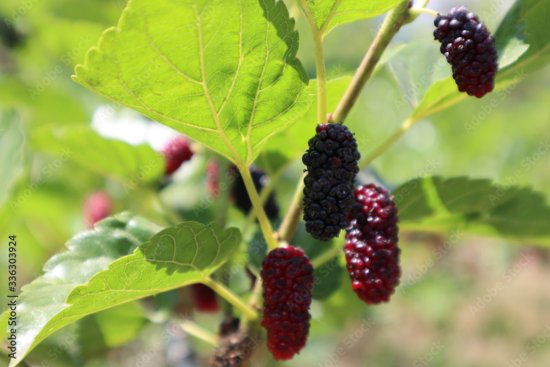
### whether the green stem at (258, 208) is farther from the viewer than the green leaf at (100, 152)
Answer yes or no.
no

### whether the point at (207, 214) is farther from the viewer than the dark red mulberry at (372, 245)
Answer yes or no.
yes

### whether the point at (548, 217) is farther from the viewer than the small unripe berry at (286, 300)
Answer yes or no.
yes

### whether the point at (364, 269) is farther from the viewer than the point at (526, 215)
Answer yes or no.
no

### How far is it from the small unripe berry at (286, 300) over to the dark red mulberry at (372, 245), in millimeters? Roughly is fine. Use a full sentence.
The vector from the small unripe berry at (286, 300) to the dark red mulberry at (372, 245) has a length of 21 millimeters.

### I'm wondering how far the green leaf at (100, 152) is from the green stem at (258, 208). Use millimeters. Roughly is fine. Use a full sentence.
Between the green stem at (258, 208) and the green leaf at (100, 152), the distance is 77 millimeters.

